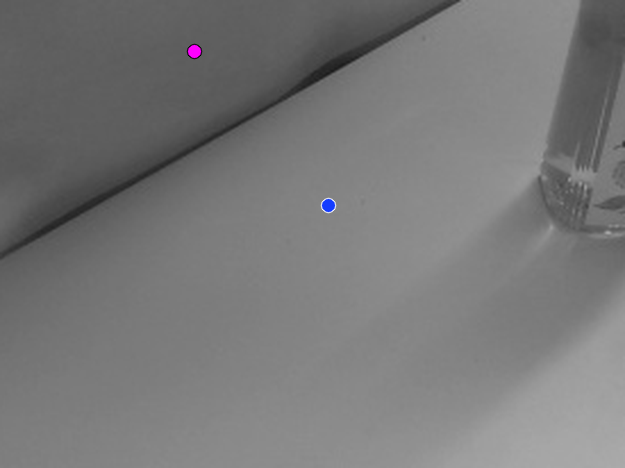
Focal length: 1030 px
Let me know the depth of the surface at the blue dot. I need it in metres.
Approximately 0.527 metres.
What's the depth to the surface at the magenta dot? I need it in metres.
Approximately 0.542 metres.
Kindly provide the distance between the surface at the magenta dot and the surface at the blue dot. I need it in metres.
Approximately 0.109 metres.
